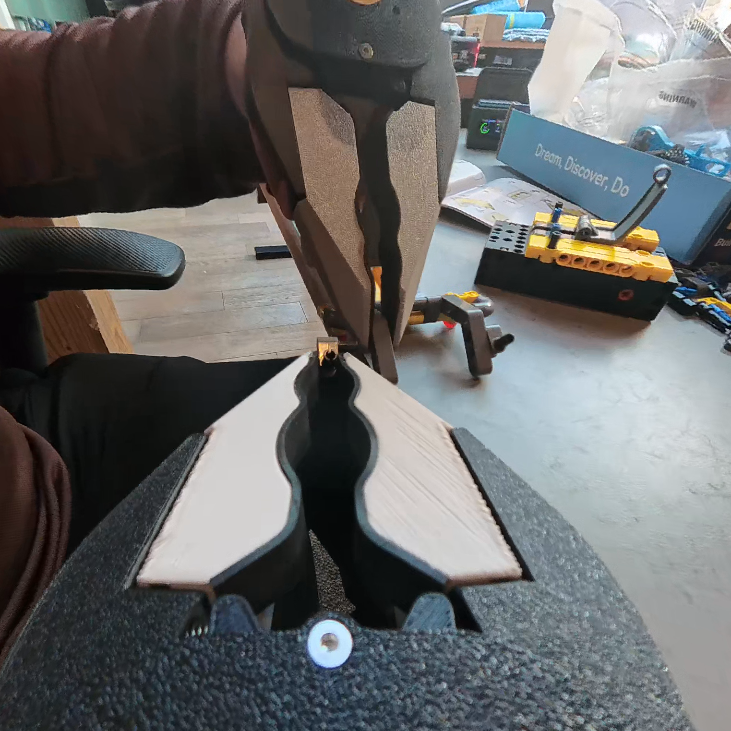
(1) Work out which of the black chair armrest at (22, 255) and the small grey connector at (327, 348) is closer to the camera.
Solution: The small grey connector.
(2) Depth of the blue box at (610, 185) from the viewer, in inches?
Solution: Approximately 14.7 inches.
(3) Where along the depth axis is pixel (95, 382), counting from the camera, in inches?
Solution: Approximately 11.8 inches.
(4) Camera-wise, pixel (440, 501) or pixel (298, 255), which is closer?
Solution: Pixel (440, 501).
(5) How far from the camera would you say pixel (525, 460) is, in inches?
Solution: Approximately 6.0 inches.
